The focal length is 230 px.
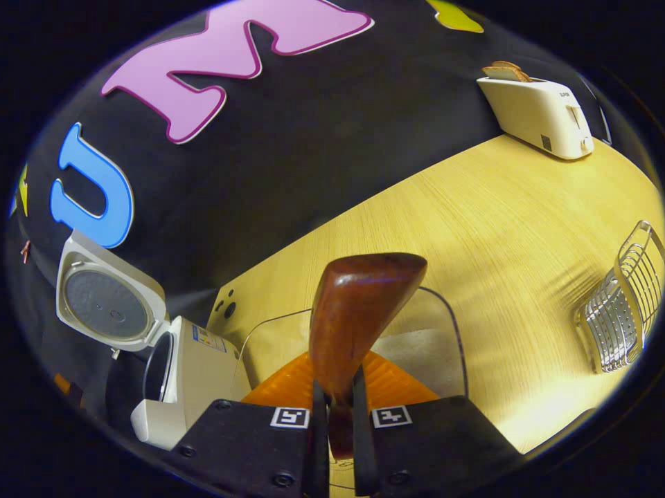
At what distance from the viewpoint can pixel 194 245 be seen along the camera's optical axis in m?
0.434

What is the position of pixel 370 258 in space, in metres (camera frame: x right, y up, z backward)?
(0.013, -0.004, -0.075)

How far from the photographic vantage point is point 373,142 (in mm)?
333

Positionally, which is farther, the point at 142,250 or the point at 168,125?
the point at 142,250

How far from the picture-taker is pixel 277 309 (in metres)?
0.414

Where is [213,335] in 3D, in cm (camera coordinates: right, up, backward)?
(-20.0, -16.2, -30.6)

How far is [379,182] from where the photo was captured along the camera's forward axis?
410 millimetres

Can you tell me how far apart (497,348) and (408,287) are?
0.181 meters

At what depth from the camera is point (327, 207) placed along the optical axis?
439 millimetres

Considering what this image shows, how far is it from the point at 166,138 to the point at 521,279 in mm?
517

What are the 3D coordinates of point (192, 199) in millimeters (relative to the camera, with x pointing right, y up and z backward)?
(-256, 105, -341)

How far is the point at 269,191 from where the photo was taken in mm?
379

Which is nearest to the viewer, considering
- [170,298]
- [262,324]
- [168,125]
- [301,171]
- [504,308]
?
[504,308]

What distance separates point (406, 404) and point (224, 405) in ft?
0.248

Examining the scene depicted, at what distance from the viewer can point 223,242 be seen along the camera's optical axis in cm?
45.8

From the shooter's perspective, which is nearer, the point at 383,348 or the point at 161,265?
the point at 383,348

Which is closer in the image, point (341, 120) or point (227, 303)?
point (341, 120)

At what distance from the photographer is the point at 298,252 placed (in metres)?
0.504

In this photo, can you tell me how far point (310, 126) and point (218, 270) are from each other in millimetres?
464

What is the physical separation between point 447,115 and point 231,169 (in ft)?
1.295

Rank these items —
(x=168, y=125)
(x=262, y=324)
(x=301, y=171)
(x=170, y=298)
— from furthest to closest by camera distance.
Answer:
1. (x=170, y=298)
2. (x=262, y=324)
3. (x=301, y=171)
4. (x=168, y=125)

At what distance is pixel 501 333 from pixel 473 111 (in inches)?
16.62

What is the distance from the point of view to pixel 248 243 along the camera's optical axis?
48.5 centimetres
